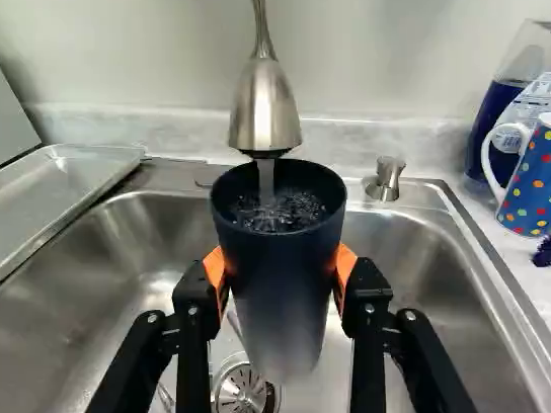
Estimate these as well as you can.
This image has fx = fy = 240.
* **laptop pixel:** Can't see any laptop
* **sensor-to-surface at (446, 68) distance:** 0.37 metres
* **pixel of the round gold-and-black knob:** Round gold-and-black knob not visible
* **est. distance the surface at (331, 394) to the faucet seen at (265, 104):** 0.42 metres
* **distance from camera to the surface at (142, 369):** 0.11 metres
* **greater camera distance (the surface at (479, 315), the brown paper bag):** Brown paper bag not found
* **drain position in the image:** (241, 397)
